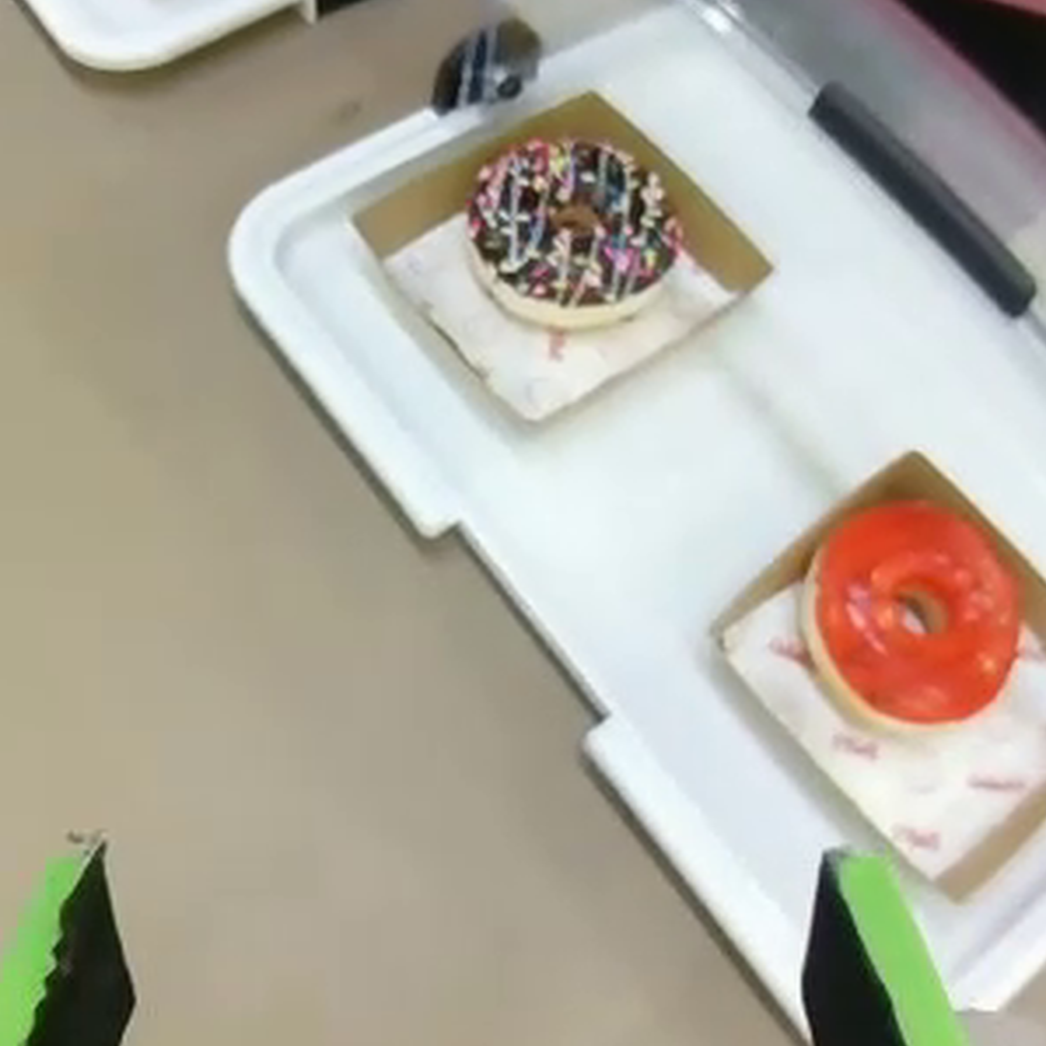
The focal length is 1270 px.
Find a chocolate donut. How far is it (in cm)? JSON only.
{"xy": [571, 229], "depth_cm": 53.5}
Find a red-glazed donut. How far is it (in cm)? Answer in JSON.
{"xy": [907, 596], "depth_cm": 48.7}
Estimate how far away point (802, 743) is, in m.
0.474
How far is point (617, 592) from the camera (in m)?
0.502
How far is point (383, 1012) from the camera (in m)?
0.441
